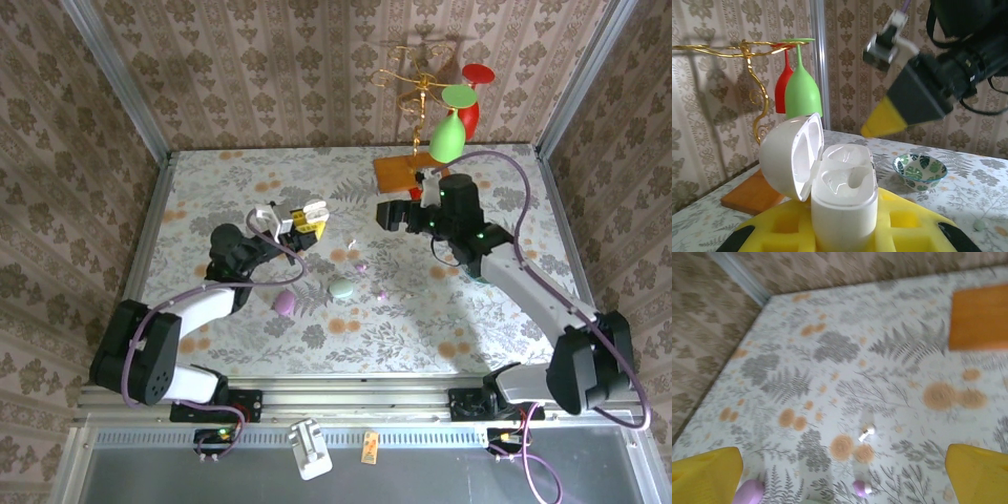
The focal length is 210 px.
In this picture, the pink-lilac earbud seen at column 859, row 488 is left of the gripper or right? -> Confirmed: right.
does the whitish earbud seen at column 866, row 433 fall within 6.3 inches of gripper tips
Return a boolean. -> false
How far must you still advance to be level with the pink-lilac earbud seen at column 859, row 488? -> Close to 4.8 inches.
